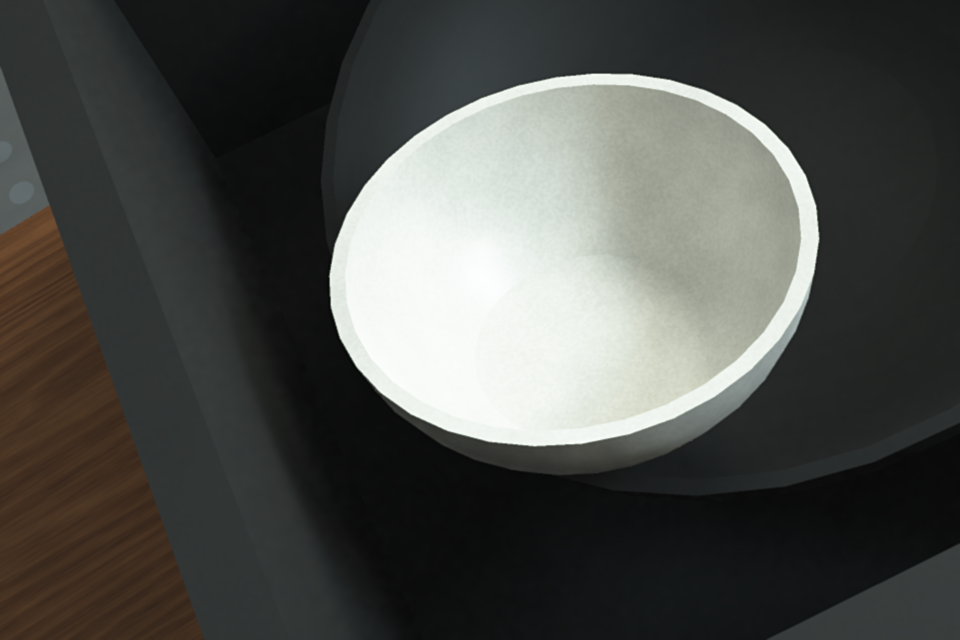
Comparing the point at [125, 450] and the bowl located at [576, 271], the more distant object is the point at [125, 450].
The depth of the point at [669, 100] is 30.3 centimetres.
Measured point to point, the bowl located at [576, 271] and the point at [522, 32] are 8.3 centimetres apart.
